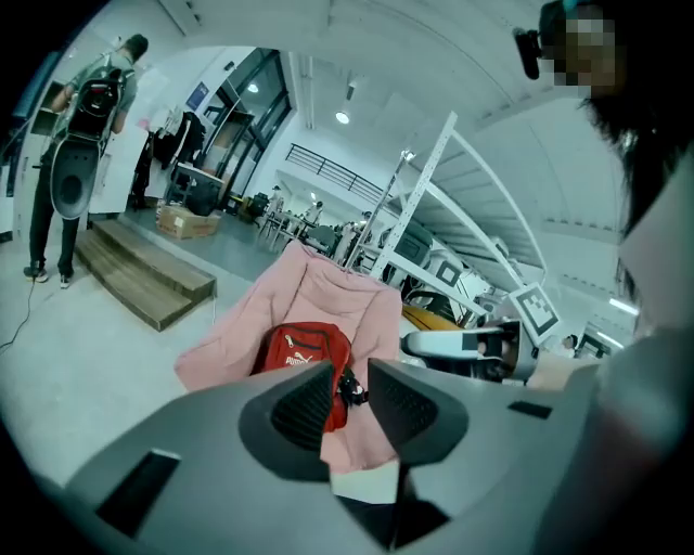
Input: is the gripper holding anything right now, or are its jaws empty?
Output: nothing clearly held, jaws look empty
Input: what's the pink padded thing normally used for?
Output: sitting on
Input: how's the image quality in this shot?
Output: it's a wide fisheye view with a cool teal tint, dark corners and some softness in the background.
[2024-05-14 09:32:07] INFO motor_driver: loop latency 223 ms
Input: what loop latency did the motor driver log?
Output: 223 ms
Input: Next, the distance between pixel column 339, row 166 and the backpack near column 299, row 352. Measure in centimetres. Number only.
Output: 639.5
